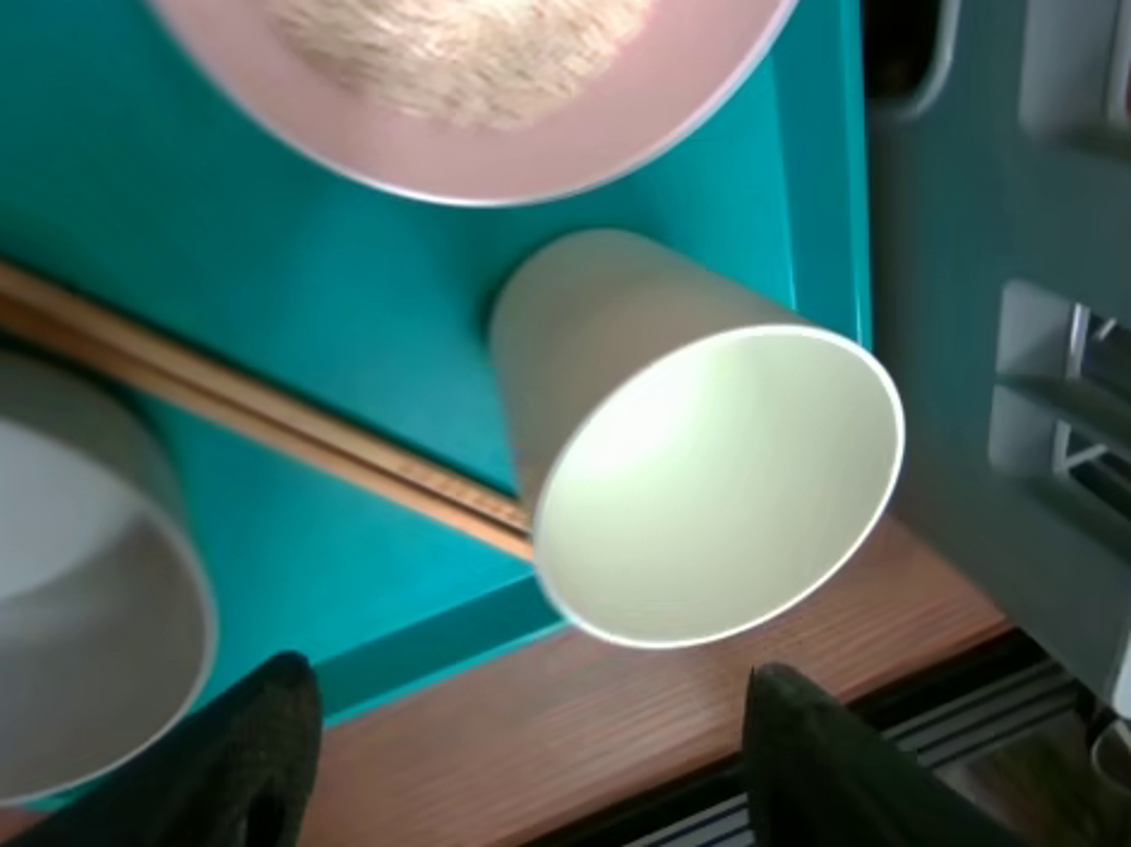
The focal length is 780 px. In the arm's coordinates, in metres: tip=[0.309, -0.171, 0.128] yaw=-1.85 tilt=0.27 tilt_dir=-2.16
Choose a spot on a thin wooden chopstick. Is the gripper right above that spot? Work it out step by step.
Thin wooden chopstick: pixel (274, 435)
Going straight down, the gripper lands at: (409, 301)
Offset right in the image ~ -0.038 m
Offset up in the image ~ -0.033 m
Image right, in the arm's axes = (cos(yaw), sin(yaw)) = (cos(-1.85), sin(-1.85)) = (-0.276, -0.961)
Image up, in the arm's axes = (-sin(yaw), cos(yaw)) = (0.961, -0.276)
Move = offset right * image right + offset up * image up = -0.038 * (-0.276, -0.961) + (-0.033) * (0.961, -0.276) = (-0.021, 0.046) m
New position = tip + move = (0.309, -0.171) + (-0.021, 0.046) = (0.288, -0.125) m
Distance to move = sqrt((-0.021)**2 + 0.046**2) = 0.051 m
Lined up (within 0.02 m)? 0.051 >= 0.02, so no
